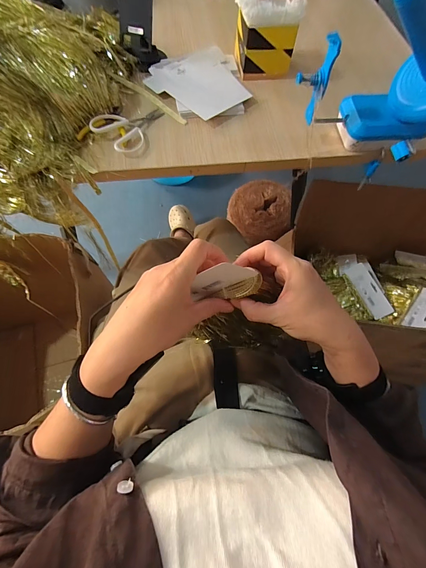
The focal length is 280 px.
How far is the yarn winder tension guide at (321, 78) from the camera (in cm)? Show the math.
Opposite edges: (337, 32), (305, 120)
True size across the line of sight: about 14.6 cm
Size in pixels = sqrt((337 - 305)^2 + (120 - 32)^2) = 94 px
Distance from the camera = focal length * true size / size in pixels = 280 * 14.6 / 94 = 43.5 cm
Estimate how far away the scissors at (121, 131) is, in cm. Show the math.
Opposite edges: (89, 122), (163, 114)
True size across the line of sight: about 13.8 cm
Size in pixels = sqrt((163 - 89)^2 + (122 - 114)^2) = 74 px
Distance from the camera = focal length * true size / size in pixels = 280 * 13.8 / 74 = 52.2 cm
